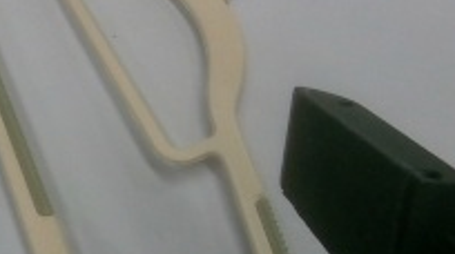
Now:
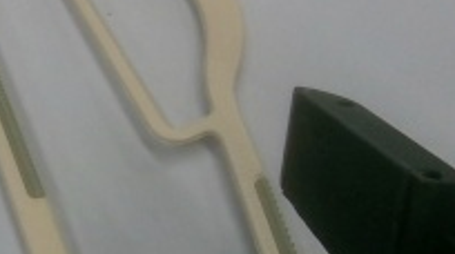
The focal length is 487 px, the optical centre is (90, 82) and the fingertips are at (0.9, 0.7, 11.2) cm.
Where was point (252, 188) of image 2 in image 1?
[253, 208]
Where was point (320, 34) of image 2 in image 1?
[318, 58]
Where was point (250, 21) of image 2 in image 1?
[251, 44]
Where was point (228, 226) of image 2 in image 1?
[230, 244]
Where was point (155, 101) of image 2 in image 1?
[159, 122]
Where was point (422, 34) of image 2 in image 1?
[417, 58]
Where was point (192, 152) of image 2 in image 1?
[196, 173]
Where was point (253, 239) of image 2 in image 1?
out of view
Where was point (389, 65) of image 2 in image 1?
[385, 88]
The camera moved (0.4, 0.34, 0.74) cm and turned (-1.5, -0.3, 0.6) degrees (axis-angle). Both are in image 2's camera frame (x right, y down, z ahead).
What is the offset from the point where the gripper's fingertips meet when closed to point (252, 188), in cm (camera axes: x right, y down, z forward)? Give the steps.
Match in image 1: (253, 208)
Lens distortion: small
Corrected for the turn = (253, 208) rotated by (1.5, 0.3, -0.6) degrees = (256, 193)
Parallax in y = 193 − 188 = 5 px, too small to triangulate
Estimated depth ≈ 17.8 cm
Right of the camera = (x − centre x) × depth / focal length = (252 − 90) × 17.8 / 487 = 5.9 cm
Down from the camera = (y − centre y) × depth / focal length = (188 − 82) × 17.8 / 487 = 3.9 cm
Offset = (right, down, depth) − fingertips = (5.9, 3.9, 17.8) − (0.9, 0.7, 11.2) = (5.0, 3.2, 6.6) cm
Is that point where the fingertips would close? no
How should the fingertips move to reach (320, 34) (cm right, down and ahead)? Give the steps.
Match in image 1: (318, 58)
Lens distortion: small
Corrected for the turn = (318, 58) rotated by (1.5, 0.3, -0.6) degrees = (321, 43)
Parallax in y = 43 − 34 = 9 px, too small to triangulate
Estimated depth ≈ 21.9 cm
Right of the camera = (x − centre x) × depth / focal length = (320 − 90) × 21.9 / 487 = 10.3 cm
Down from the camera = (y − centre y) × depth / focal length = (34 − 82) × 21.9 / 487 = -2.2 cm
Offset = (right, down, depth) − fingertips = (10.3, -2.2, 21.9) − (0.9, 0.7, 11.2) = (9.4, -2.9, 10.7) cm
Is that point where the fingertips would close? no
